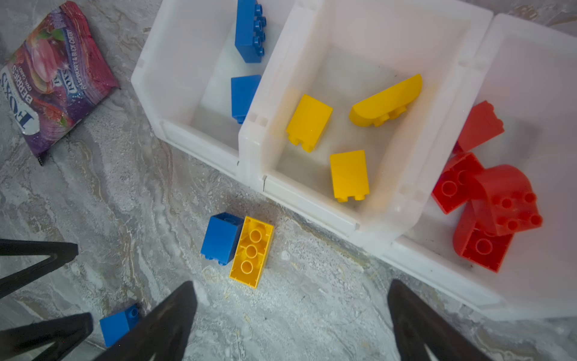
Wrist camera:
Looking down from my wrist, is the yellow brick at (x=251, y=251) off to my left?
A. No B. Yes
B
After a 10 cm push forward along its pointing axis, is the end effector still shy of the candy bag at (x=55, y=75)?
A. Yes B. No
A
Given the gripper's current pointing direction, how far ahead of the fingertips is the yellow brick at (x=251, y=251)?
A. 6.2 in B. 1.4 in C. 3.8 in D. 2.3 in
C
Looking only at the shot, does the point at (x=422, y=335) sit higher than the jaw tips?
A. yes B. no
B
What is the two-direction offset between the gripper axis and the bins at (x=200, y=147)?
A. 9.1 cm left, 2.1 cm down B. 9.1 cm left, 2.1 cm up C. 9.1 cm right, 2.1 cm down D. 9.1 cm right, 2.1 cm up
B
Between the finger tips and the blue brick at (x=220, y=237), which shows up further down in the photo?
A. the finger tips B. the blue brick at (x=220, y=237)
A
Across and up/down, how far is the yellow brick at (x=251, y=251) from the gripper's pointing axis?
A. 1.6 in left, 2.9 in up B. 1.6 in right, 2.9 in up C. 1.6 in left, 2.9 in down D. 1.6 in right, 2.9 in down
C
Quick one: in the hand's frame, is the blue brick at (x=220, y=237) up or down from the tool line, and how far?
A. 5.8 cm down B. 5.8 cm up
A
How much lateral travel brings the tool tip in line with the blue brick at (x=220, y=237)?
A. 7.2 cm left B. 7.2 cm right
A
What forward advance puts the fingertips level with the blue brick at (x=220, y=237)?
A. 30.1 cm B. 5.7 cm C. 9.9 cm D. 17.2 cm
C
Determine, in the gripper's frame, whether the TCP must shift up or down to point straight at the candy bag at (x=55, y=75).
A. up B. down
A
